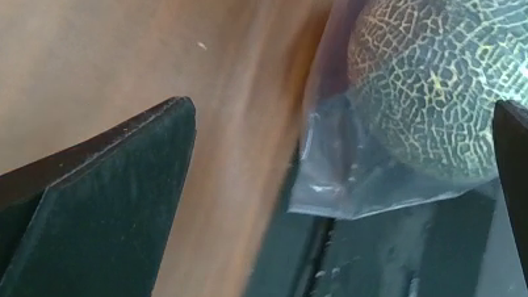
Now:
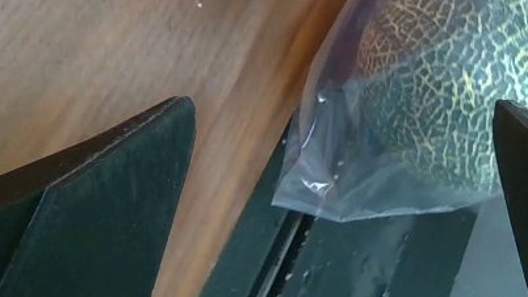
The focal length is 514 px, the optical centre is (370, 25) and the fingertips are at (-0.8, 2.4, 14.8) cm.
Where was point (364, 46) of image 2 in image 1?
[349, 60]
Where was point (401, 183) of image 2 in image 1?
[400, 178]
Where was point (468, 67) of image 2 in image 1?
[434, 67]
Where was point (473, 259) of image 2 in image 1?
[499, 237]
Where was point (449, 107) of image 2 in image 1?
[424, 105]
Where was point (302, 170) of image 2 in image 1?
[309, 177]
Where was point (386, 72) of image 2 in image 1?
[367, 82]
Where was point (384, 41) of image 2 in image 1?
[362, 53]
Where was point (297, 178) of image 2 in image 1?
[306, 185]
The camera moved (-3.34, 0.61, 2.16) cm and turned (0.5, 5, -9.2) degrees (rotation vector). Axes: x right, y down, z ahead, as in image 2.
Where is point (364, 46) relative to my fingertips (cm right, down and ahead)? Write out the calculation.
Match in image 1: (349, 60)
Lens distortion: small
Without the rotation = (349, 60) rotated by (-0.5, -5, 9.2) degrees = (298, 57)
Disparity in x = 298 - 364 = -66 px
Pixels from centre = 298 - 370 = -72 px
Depth = (focal length * move right - pixels from centre * move ahead) / disparity = (514 * (-3.34) - (-72) * 2.16) / (-66) = (-1716.76 - (-155.52)) / (-66) = -1561.24 / (-66) = 23.7 cm
Right of the camera = (x - centre x) * depth / focal length = (364 - 370) * 23.7 / 514 = -0.3 cm
Down from the camera = (y - centre y) * depth / focal length = (46 - 25) * 23.7 / 514 = 1.0 cm
Offset = (right, down, depth) - fingertips = (-0.3, 1.0, 23.7) - (-0.8, 2.4, 14.8) = (0.5, -1.4, 8.9) cm
Between the fingers? no
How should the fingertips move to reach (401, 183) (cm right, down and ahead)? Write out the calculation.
Match in image 1: (400, 178)
Lens distortion: small
Without the rotation = (400, 178) rotated by (-0.5, -5, 9.2) degrees = (330, 182)
Disparity in x = 330 - 401 = -71 px
Pixels from centre = 330 - 370 = -40 px
Depth = (focal length * move right - pixels from centre * move ahead) / disparity = (514 * (-3.34) - (-40) * 2.16) / (-71) = (-1716.76 - (-86.4)) / (-71) = -1630.36 / (-71) = 23.0 cm
Right of the camera = (x - centre x) * depth / focal length = (401 - 370) * 23.0 / 514 = 1.4 cm
Down from the camera = (y - centre y) * depth / focal length = (183 - 25) * 23.0 / 514 = 7.1 cm
Offset = (right, down, depth) - fingertips = (1.4, 7.1, 23.0) - (-0.8, 2.4, 14.8) = (2.2, 4.7, 8.2) cm
Between the fingers? no
